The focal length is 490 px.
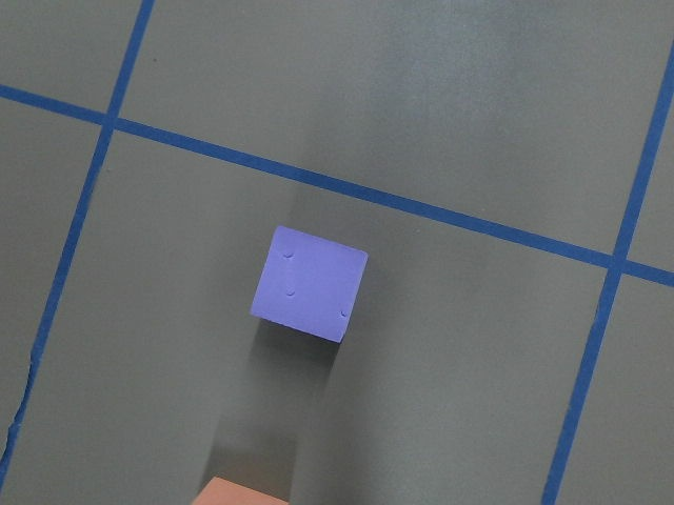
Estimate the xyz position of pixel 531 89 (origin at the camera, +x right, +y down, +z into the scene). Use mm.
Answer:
(146, -121, 366)

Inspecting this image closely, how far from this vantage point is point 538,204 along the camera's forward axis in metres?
0.362

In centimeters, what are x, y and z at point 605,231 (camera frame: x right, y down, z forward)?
(19.7, -1.4, 35.7)

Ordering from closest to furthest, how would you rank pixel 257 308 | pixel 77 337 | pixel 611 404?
1. pixel 257 308
2. pixel 611 404
3. pixel 77 337

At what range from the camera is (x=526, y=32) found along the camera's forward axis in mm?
369

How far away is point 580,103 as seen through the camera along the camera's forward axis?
363mm

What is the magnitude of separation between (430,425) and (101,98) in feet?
1.200

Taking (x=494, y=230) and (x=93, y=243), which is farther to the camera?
(x=93, y=243)

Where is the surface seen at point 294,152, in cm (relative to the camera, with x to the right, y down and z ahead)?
(-3.4, -7.7, 37.9)

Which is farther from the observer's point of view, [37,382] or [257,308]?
[37,382]

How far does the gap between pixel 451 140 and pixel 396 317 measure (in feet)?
0.461

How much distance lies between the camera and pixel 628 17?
1.190ft

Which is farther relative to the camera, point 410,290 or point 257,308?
point 410,290

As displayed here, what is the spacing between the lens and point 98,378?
1.258 ft

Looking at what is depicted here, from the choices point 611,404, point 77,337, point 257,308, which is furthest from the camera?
point 77,337

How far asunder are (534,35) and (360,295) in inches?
9.35

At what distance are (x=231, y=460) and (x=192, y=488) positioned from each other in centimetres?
3.8

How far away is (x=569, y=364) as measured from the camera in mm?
354

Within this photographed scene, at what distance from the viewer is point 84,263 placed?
389mm

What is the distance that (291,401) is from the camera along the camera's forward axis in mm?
370

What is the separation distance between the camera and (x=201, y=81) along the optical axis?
1.274ft

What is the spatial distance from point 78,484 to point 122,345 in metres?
0.115

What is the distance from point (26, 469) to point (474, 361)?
36.2 centimetres
